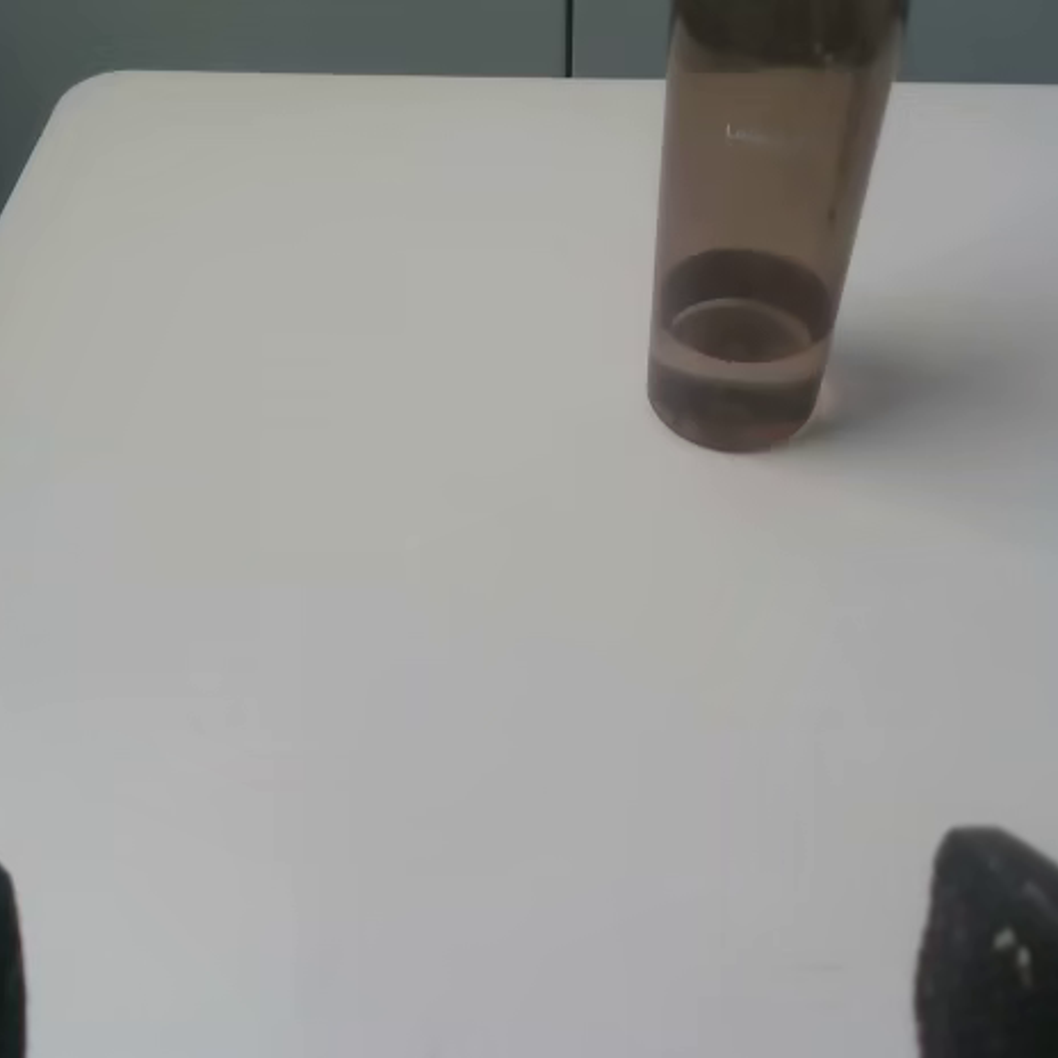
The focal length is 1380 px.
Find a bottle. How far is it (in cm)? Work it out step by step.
Location: (760, 229)
Opposite edges: (658, 214), (856, 229)
Span in pixels = sqrt((856 - 658)^2 + (229 - 214)^2) = 199 px
True span ≈ 6.1 cm
Distance = focal length * true span / span in pixels = 1380 * 6.1 / 199 = 42.3 cm
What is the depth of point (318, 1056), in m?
0.37
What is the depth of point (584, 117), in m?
0.64
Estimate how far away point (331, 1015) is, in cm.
37.6
